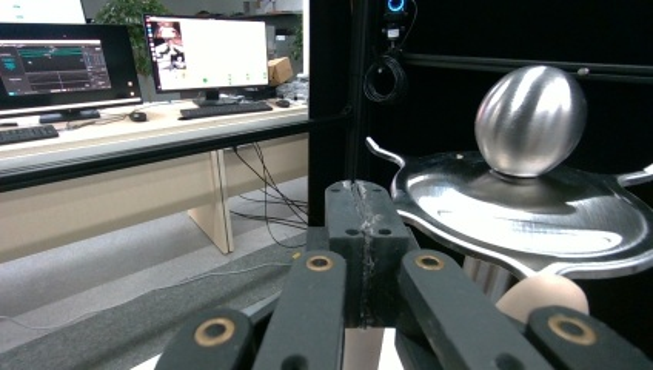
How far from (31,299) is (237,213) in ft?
3.36

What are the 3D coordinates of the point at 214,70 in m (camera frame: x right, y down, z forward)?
(-0.539, -0.560, 1.639)

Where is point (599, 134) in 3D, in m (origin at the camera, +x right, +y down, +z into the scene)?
(0.741, -0.132, 0.889)

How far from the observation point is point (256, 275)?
5.184ft

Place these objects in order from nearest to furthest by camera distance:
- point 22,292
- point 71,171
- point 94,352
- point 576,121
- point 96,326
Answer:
point 576,121
point 71,171
point 94,352
point 96,326
point 22,292

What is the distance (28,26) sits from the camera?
1250mm

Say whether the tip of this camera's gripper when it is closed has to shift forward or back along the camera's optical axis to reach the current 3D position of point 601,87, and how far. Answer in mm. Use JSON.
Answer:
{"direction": "forward", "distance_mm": 750}

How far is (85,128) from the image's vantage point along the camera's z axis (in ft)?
4.22

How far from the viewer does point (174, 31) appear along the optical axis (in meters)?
1.49

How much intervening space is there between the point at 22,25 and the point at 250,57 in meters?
0.88

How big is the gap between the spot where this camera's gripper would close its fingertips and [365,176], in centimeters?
138.5

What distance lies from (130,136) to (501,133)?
1401 millimetres

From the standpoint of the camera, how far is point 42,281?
1.52m

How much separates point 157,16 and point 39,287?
4.328 feet

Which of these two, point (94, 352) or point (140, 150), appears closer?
point (140, 150)

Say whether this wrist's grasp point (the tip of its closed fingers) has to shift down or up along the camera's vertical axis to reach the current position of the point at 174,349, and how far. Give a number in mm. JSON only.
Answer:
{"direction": "down", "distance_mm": 18}

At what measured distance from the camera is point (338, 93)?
132.9cm

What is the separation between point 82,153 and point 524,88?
1.06m

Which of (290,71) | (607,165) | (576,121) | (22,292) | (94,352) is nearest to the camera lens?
(576,121)

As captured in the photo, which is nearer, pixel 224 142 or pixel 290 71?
pixel 224 142

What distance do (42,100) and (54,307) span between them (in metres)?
0.86

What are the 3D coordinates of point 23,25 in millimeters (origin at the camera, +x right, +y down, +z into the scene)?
(-1123, -592, 1241)

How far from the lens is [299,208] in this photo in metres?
2.07

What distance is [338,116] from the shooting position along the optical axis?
1.33 m

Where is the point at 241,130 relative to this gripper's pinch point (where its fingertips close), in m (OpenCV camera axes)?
(-0.289, -0.186, 1.005)

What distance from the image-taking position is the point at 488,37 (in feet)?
3.35

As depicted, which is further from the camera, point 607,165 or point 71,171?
point 607,165
